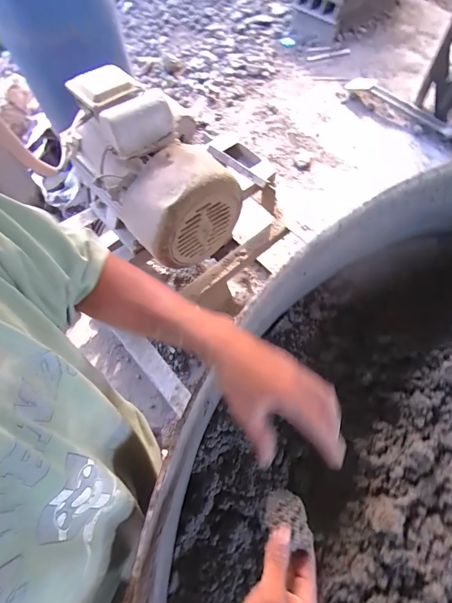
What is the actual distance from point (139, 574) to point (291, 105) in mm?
2358

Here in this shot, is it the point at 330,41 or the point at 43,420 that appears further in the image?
the point at 330,41

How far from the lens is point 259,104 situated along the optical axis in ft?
6.896

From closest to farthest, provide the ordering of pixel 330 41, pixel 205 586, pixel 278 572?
1. pixel 278 572
2. pixel 205 586
3. pixel 330 41

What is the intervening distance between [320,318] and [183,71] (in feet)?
7.008

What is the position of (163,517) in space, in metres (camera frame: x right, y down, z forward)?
(-0.071, 0.245, 0.395)

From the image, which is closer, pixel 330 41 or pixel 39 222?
pixel 39 222

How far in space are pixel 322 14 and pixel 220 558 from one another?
113.01 inches

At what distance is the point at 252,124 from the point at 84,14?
99.8 centimetres

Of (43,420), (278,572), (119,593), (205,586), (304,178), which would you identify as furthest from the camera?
(304,178)

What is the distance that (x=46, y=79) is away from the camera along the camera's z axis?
1478mm

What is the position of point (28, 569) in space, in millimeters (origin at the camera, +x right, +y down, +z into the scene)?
(-125, 169, 220)

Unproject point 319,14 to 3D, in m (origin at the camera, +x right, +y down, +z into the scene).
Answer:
(0.603, -1.853, 2.250)

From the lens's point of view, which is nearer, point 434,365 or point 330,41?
point 434,365

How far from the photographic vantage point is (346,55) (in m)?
2.246

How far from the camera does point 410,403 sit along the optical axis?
557mm

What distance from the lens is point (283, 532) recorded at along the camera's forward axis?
0.340 metres

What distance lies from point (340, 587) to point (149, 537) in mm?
329

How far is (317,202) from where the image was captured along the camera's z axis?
1.901 m

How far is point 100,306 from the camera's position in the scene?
41.0 centimetres

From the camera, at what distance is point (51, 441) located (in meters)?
0.255

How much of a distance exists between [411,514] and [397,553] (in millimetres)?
58

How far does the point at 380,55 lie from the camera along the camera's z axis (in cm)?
225.7
